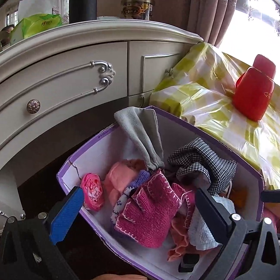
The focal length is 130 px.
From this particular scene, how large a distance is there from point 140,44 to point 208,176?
30.8 cm

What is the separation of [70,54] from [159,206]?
0.296 meters

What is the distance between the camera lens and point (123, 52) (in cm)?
24.8

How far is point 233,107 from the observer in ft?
1.185

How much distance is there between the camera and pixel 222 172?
192 millimetres

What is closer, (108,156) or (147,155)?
(147,155)

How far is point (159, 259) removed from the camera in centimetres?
16.9

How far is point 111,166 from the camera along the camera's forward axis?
0.942ft

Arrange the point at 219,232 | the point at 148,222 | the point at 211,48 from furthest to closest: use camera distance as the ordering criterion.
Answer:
the point at 211,48, the point at 148,222, the point at 219,232

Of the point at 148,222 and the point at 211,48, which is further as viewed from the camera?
the point at 211,48

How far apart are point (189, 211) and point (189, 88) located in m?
0.294

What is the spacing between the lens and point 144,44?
257 millimetres

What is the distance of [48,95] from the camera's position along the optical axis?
0.657ft

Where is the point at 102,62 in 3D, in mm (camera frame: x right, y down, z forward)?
(-78, -165, 239)

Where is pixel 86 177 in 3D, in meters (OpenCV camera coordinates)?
(-0.098, 0.067, 0.219)

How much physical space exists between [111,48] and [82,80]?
0.092 metres

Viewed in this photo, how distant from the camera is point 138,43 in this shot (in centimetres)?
24.4
